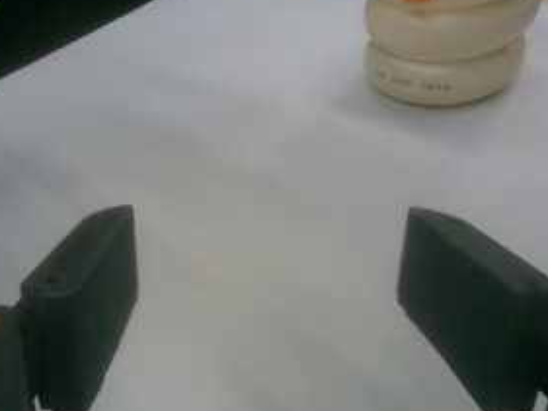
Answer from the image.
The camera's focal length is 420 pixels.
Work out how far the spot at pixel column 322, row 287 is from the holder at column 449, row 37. 16.5 cm
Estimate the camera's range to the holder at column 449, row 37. 25.6 cm
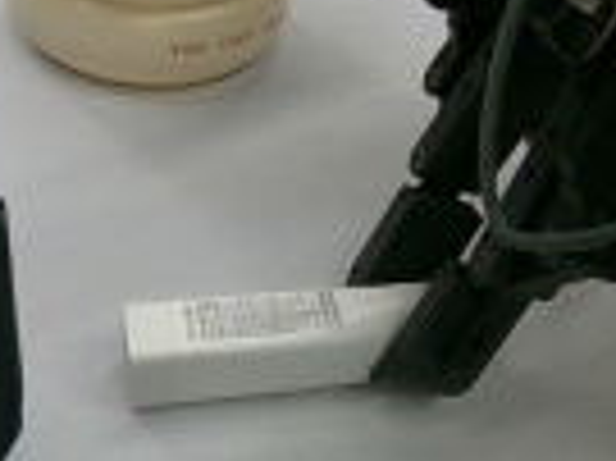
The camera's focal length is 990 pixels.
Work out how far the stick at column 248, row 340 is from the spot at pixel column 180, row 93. 13.3 cm
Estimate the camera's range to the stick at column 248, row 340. 23.9 cm
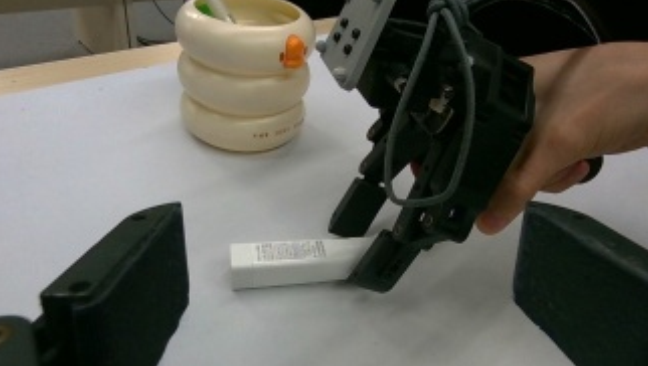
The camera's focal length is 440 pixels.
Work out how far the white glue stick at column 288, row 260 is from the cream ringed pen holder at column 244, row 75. 13.9 cm
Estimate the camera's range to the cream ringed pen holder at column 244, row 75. 30.3 cm
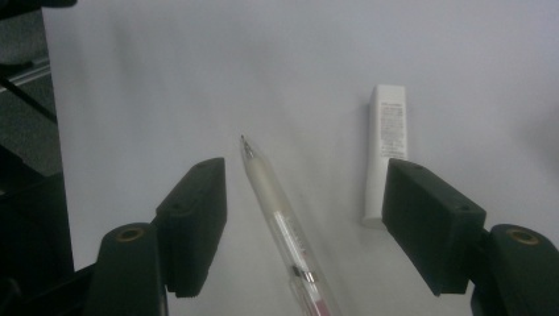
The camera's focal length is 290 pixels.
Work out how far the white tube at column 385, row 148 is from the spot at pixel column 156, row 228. 13.1 cm
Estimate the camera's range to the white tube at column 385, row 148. 16.1 cm
